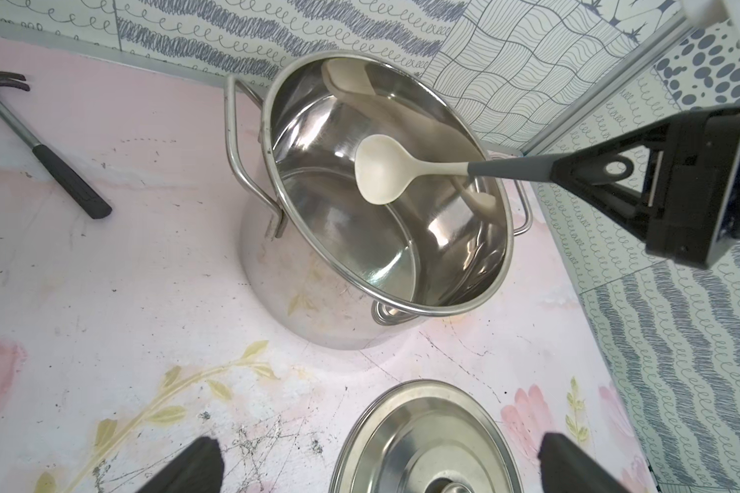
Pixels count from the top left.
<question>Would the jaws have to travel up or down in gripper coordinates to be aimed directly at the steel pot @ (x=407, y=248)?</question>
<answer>down</answer>
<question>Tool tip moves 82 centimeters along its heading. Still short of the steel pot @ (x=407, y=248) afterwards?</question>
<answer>nope</answer>
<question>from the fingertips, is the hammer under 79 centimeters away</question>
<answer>yep</answer>
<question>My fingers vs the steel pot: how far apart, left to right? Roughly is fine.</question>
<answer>right by 4 centimeters</answer>
